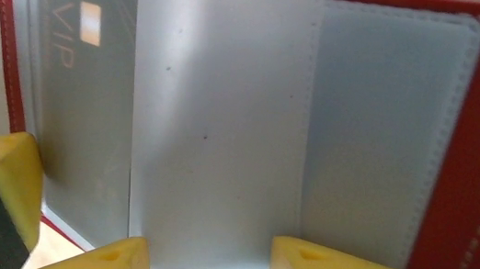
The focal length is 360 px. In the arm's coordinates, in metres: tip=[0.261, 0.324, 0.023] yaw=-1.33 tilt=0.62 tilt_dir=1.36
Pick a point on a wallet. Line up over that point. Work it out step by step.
Wallet: pixel (212, 114)
Going straight down, the gripper lands at: (219, 246)
Gap right in the image ≈ 0.000 m
Gap up in the image ≈ 0.036 m
Image right, in the arm's axes = (cos(yaw), sin(yaw)) = (cos(-1.33), sin(-1.33)) = (0.238, -0.971)
Image up, in the arm's axes = (-sin(yaw), cos(yaw)) = (0.971, 0.238)
Move = gap right × image right + gap up × image up = 0.000 × (0.238, -0.971) + 0.036 × (0.971, 0.238) = (0.035, 0.009) m
Target = tip + move = (0.261, 0.324) + (0.035, 0.009) = (0.296, 0.333) m
Distance to move = √(0.035² + 0.009²) = 0.036 m
Lined up to begin with (within 0.02 m)? 0.036 ≥ 0.02, so no
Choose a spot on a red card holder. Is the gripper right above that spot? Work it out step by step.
Red card holder: pixel (458, 247)
Going straight down, the gripper lands at: (219, 246)
Gap right in the image ≈ 0.052 m
Gap up in the image ≈ 0.012 m
Image right, in the arm's axes = (cos(yaw), sin(yaw)) = (cos(-1.33), sin(-1.33)) = (0.238, -0.971)
Image up, in the arm's axes = (-sin(yaw), cos(yaw)) = (0.971, 0.238)
Move = gap right × image right + gap up × image up = 0.052 × (0.238, -0.971) + 0.012 × (0.971, 0.238) = (0.024, -0.048) m
Target = tip + move = (0.261, 0.324) + (0.024, -0.048) = (0.285, 0.276) m
Distance to move = √(0.024² + (-0.048)²) = 0.054 m
Lined up (within 0.02 m)? 0.054 ≥ 0.02, so no
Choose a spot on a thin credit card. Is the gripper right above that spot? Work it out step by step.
Thin credit card: pixel (85, 21)
Going straight down, the gripper lands at: (219, 246)
Gap right in the image ≈ -0.047 m
Gap up in the image ≈ 0.060 m
Image right, in the arm's axes = (cos(yaw), sin(yaw)) = (cos(-1.33), sin(-1.33)) = (0.238, -0.971)
Image up, in the arm's axes = (-sin(yaw), cos(yaw)) = (0.971, 0.238)
Move = gap right × image right + gap up × image up = -0.047 × (0.238, -0.971) + 0.060 × (0.971, 0.238) = (0.047, 0.060) m
Target = tip + move = (0.261, 0.324) + (0.047, 0.060) = (0.308, 0.384) m
Distance to move = √(0.047² + 0.060²) = 0.076 m
Lined up (within 0.02 m)? 0.076 ≥ 0.02, so no
